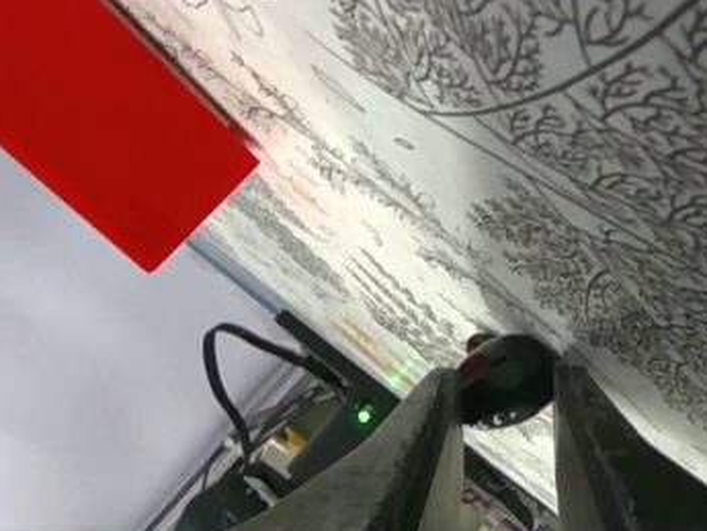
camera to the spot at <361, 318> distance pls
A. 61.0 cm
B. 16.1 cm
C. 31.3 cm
C. 31.3 cm
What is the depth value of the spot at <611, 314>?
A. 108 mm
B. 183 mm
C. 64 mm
A. 108 mm
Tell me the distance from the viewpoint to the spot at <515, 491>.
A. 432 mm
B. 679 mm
A. 432 mm
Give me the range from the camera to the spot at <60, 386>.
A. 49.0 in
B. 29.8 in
B. 29.8 in
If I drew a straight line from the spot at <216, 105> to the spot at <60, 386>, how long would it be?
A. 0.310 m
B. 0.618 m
B. 0.618 m
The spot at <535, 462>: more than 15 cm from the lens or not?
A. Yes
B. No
A. Yes
